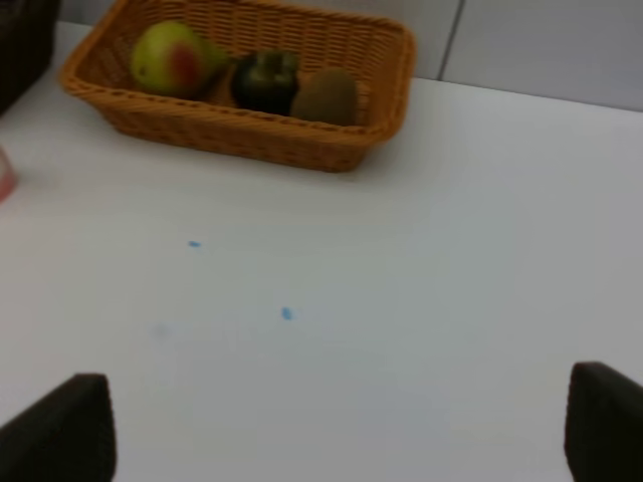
Q: Which is the more faraway one, the spot at (110, 444) or the spot at (42, 282)?
A: the spot at (42, 282)
Q: Which object has the greater depth, the spot at (477, 197) or the spot at (318, 333)?
A: the spot at (477, 197)
Q: The spot at (390, 458) or the spot at (453, 347), which one's closer?
A: the spot at (390, 458)
Q: Estimate the camera's range to the spot at (350, 267).
A: 49.1 cm
